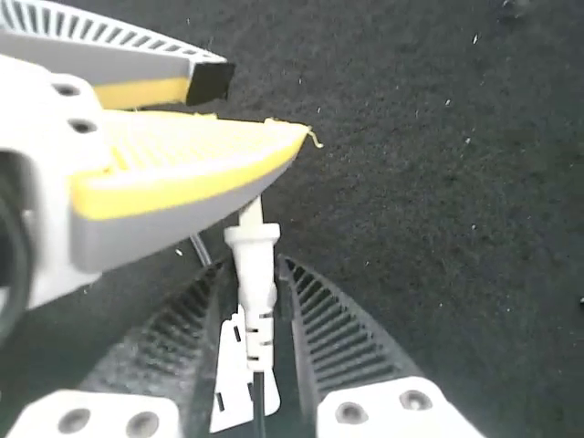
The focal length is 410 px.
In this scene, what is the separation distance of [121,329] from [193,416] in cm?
11.9

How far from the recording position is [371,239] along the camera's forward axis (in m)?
0.195

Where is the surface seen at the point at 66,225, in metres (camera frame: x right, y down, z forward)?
(-0.037, 0.002, 0.070)

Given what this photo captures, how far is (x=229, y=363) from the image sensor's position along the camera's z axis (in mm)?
172

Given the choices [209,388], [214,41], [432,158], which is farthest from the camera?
[214,41]

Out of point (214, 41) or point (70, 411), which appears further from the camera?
point (214, 41)

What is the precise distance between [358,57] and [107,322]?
0.181 m

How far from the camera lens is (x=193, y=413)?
0.258 feet

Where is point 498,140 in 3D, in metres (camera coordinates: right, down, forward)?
(0.106, -0.037, 0.209)

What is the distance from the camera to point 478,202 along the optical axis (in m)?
0.200

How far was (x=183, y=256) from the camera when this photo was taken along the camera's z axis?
193 mm

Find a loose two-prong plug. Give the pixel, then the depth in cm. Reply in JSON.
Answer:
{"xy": [251, 239], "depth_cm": 11.3}

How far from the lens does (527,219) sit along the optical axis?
0.647 ft

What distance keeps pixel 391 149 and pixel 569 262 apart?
96 mm

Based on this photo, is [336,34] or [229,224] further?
[336,34]

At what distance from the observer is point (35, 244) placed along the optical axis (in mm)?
69

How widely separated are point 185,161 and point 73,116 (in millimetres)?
20

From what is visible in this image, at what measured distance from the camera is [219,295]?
4.22 inches
